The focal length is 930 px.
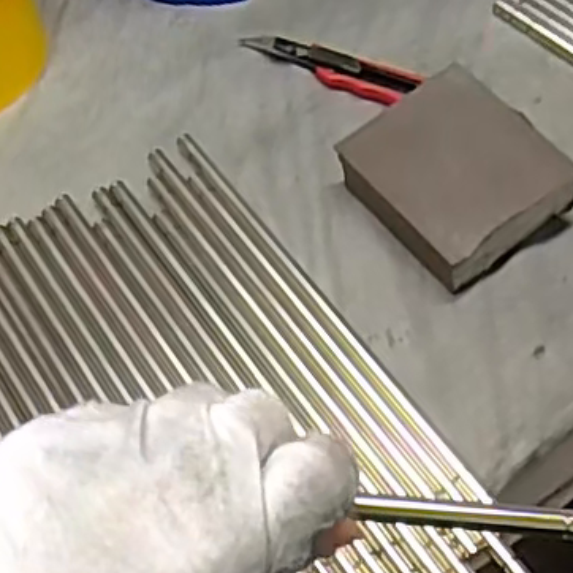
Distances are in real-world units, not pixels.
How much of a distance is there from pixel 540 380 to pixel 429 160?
102 mm

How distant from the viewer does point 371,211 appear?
1.359 feet

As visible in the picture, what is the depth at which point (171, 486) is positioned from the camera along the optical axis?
0.693ft

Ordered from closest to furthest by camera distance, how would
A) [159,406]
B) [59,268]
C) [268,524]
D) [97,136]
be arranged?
[268,524], [159,406], [59,268], [97,136]

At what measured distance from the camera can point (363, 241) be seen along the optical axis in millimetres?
407

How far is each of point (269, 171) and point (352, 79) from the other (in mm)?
67

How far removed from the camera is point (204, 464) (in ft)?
0.714

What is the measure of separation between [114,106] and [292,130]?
0.290 feet

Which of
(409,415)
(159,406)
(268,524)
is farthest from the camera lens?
(409,415)

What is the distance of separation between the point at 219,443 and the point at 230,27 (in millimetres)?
317

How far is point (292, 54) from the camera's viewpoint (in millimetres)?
470

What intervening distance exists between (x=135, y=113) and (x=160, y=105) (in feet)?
0.043

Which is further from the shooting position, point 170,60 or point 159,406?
point 170,60

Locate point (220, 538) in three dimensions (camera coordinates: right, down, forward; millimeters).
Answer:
(-15, 57, 207)

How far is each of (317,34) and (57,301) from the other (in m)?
0.200

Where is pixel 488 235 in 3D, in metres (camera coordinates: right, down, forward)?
(0.082, -0.021, 0.380)

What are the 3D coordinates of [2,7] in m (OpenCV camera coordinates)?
(-0.136, -0.133, 0.446)

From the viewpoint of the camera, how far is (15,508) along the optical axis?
218mm

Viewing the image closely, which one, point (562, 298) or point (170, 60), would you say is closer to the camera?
point (562, 298)

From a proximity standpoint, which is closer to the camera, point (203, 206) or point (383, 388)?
point (383, 388)

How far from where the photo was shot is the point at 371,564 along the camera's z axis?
0.324 metres

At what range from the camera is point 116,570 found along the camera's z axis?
8.00 inches

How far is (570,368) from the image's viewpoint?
37.1cm
